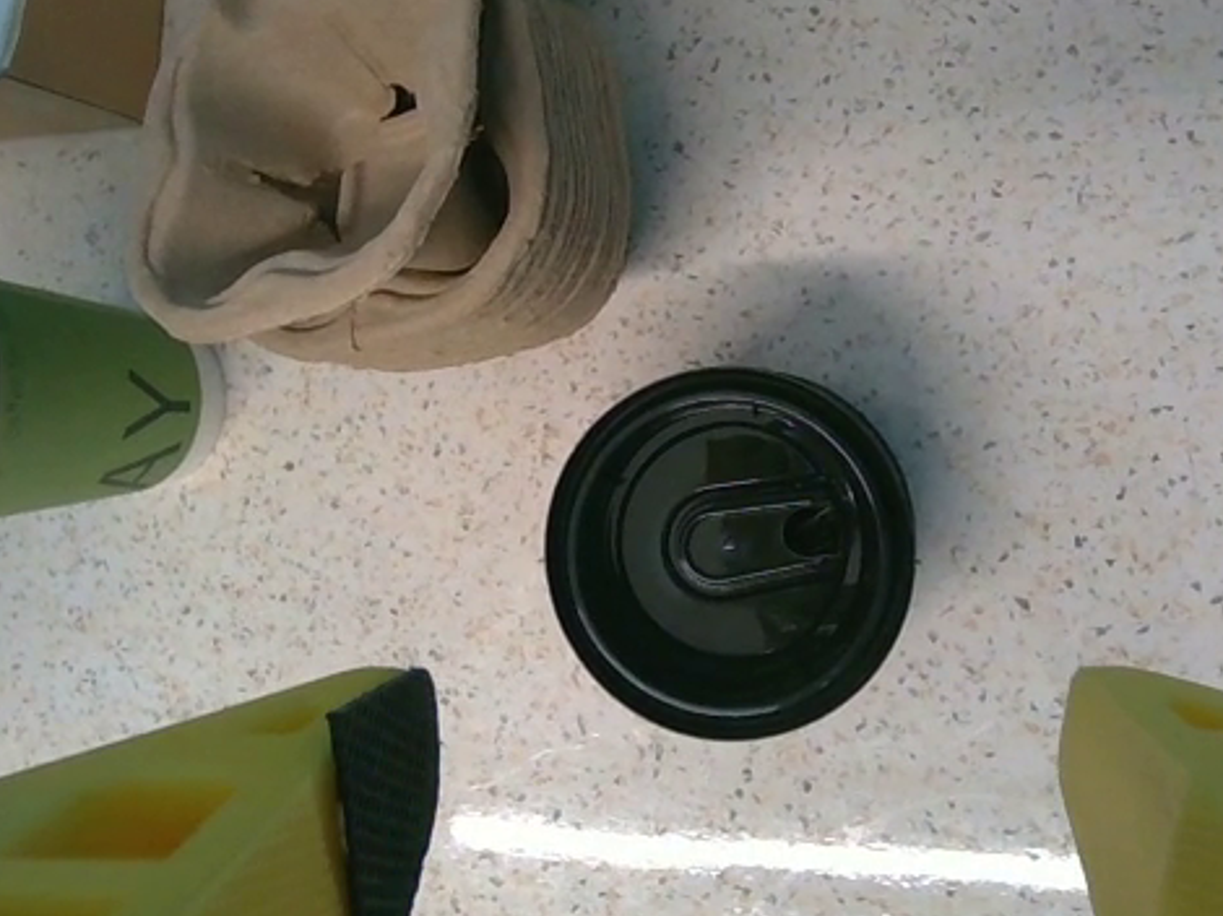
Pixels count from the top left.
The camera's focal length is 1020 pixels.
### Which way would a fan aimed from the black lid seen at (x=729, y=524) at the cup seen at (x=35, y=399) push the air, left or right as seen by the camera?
left

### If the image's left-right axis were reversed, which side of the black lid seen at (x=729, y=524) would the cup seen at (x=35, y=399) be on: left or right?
right

